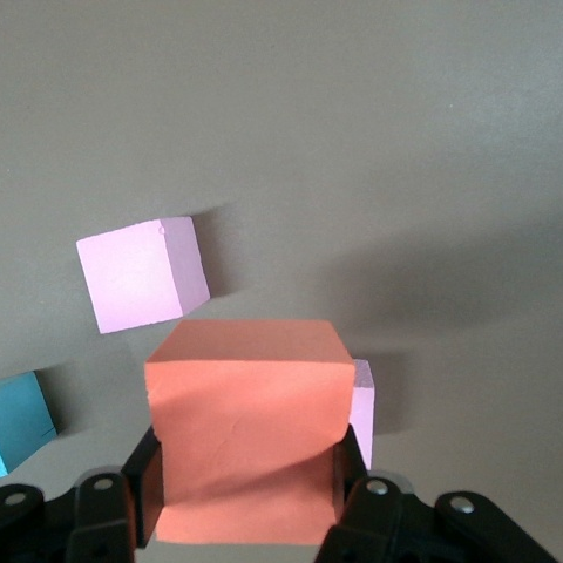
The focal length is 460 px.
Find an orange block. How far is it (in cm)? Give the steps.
Position in the image: (251, 395)
Edge pixels: (155, 432), (344, 432)
Size in the image = 344 - 155 = 189 px
True size ≈ 5.6 cm
Distance from the camera = focal length × true size / size in the image = 460 × 5.6 / 189 = 13.6 cm
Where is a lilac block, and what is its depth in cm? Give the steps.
Position in the image: (142, 269)
Edge pixels: (88, 288), (200, 260)
Size in the image = √((200 - 88)² + (288 - 260)²) = 115 px
True size ≈ 7.8 cm
Distance from the camera = focal length × true size / size in the image = 460 × 7.8 / 115 = 31.2 cm
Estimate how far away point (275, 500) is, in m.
0.138
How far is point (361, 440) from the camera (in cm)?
28.6
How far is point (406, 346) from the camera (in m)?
0.335
